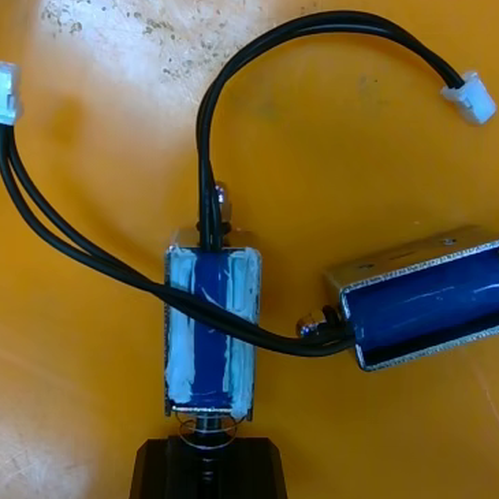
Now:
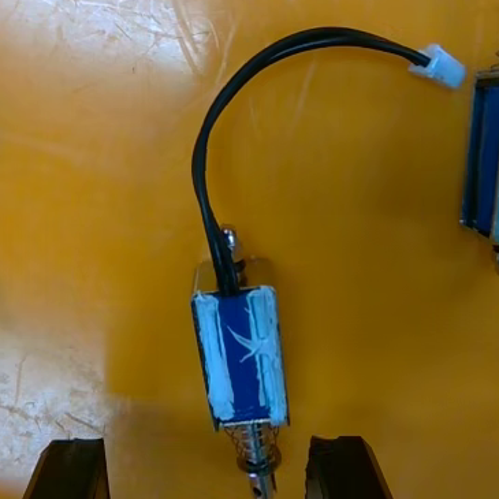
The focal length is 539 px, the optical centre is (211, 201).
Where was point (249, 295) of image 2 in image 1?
moved
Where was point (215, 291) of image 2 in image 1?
moved
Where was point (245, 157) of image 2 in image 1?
[285, 438]
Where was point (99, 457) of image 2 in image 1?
on the gripper
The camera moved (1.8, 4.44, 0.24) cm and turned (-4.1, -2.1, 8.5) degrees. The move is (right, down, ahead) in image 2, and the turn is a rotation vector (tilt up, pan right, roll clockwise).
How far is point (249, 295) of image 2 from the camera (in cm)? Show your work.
Match in image 1: it moved, so can't triangulate
Depth ≈ 9.7 cm
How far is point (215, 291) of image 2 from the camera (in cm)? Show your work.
Match in image 1: it moved, so can't triangulate
Depth ≈ 10.0 cm
